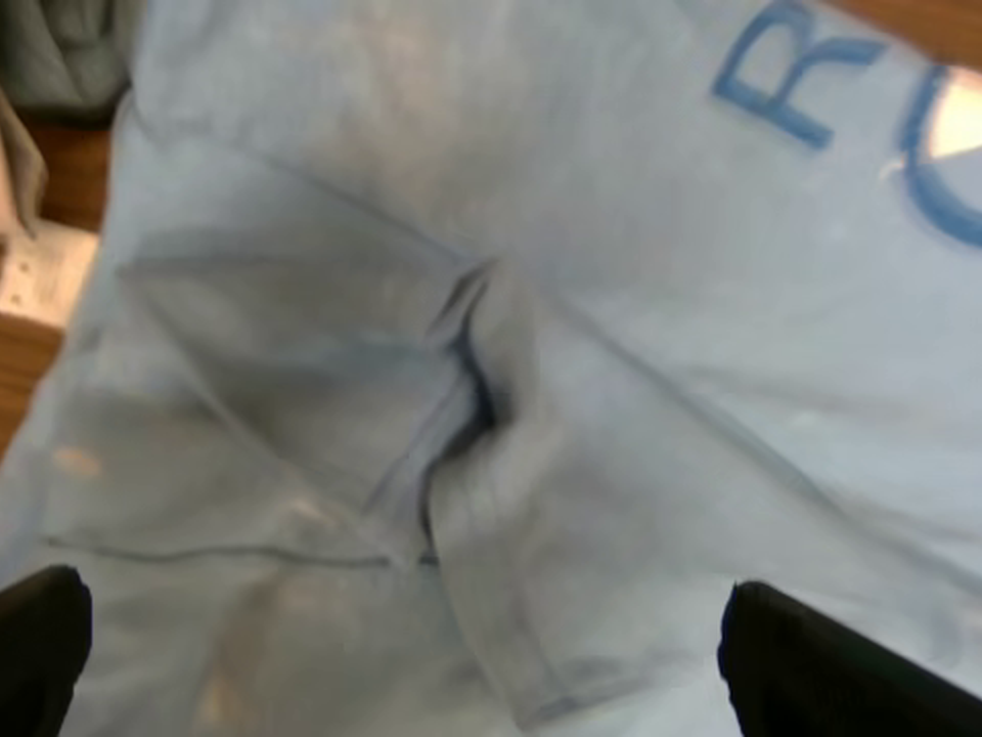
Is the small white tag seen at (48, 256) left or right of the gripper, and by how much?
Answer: Roughly 9.7 centimeters to the left.
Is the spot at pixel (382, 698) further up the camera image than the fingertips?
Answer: No.
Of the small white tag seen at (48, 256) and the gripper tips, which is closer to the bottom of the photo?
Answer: The gripper tips are closer to the bottom edge than the small white tag seen at (48, 256).
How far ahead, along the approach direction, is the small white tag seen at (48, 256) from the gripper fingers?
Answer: Approximately 10.2 centimeters.
